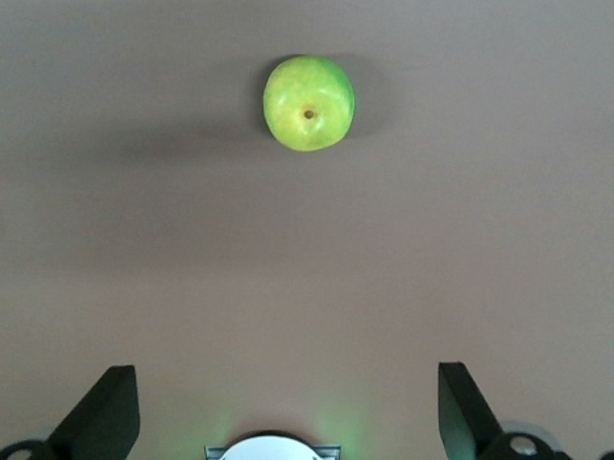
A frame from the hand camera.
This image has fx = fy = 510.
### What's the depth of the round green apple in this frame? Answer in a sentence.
The z-distance from the camera to the round green apple is 41.9 cm.

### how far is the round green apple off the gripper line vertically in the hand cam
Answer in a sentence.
To bring the jaws onto the round green apple vertically in the wrist view, the gripper should travel 10.6 cm up.

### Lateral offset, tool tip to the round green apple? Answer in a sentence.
Measured left/right from the fingertips, the round green apple sits 0.3 cm right.

